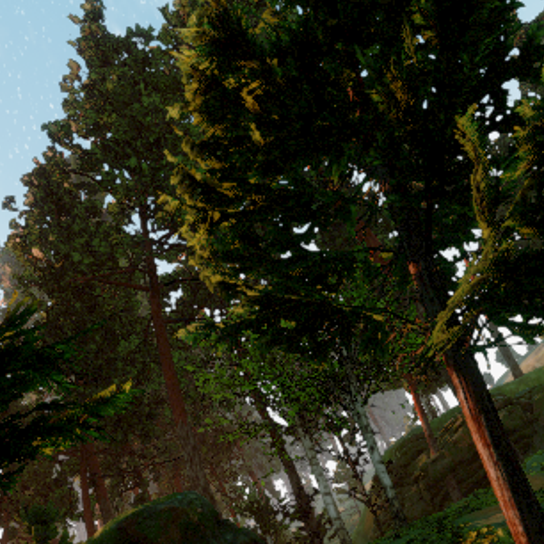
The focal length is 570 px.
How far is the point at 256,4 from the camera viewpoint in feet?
129

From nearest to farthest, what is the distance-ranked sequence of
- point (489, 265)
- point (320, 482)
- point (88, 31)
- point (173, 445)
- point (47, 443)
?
point (47, 443) < point (489, 265) < point (320, 482) < point (173, 445) < point (88, 31)

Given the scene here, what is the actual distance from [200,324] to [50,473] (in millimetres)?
37386

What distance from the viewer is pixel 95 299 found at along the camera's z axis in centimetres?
3852

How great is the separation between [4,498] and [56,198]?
2281cm

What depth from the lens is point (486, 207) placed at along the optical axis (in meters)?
5.80

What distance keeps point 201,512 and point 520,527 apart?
39.0 feet

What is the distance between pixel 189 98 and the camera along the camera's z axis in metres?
9.47

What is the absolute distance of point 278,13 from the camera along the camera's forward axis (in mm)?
12452

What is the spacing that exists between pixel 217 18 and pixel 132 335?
31.6m

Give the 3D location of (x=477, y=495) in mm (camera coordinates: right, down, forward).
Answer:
(9123, 9962, 23818)

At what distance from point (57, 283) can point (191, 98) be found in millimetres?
32017

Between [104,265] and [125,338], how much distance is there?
697 cm

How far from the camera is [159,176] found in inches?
1370

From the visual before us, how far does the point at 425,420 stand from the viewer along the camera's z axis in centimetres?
4135

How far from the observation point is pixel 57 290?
38.2 m

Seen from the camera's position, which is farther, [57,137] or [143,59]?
[143,59]

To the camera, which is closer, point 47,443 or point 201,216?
point 47,443

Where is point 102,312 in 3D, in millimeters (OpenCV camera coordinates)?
(-11474, 2969, 38989)

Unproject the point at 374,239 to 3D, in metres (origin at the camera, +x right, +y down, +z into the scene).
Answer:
(6.48, -1.83, 36.25)

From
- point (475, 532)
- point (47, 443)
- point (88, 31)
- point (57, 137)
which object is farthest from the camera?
point (88, 31)

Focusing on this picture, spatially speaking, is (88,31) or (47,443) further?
(88,31)

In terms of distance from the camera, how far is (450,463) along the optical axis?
38.7 meters
